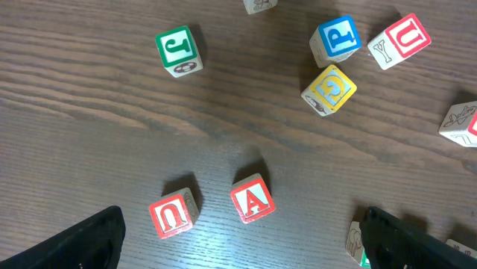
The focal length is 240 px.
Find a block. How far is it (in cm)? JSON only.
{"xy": [405, 37], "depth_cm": 20.1}
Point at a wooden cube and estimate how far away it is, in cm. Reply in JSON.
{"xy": [332, 89], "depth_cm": 20.0}
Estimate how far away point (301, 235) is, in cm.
22.6
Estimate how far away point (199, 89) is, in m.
0.233
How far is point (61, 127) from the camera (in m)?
0.234
